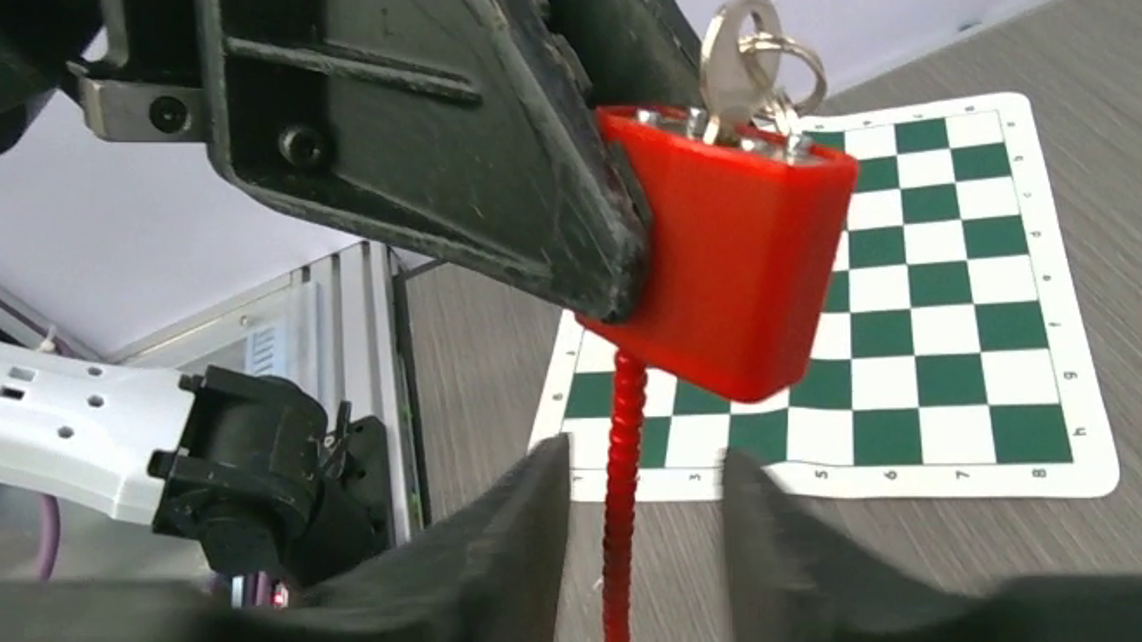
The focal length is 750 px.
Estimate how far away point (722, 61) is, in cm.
9.1
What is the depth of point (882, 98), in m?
0.60
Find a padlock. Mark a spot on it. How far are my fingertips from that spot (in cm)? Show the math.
Where the fingertips would meet: pixel (637, 457), depth ≈ 14.9 cm
Padlock: pixel (748, 195), depth ≈ 8.5 cm
Ahead = object depth − fingertip depth = 8.5 − 14.9 = -6.4 cm
Right of the fingertips ≈ 1.4 cm
Down from the fingertips ≈ -3.7 cm
Total distance = √(ahead² + right² + down²) = √((-6.4)² + 1.4² + (-3.7)²) = 7.5 cm
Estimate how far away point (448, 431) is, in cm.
51.9
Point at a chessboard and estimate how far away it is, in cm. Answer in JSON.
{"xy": [943, 405], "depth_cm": 42.5}
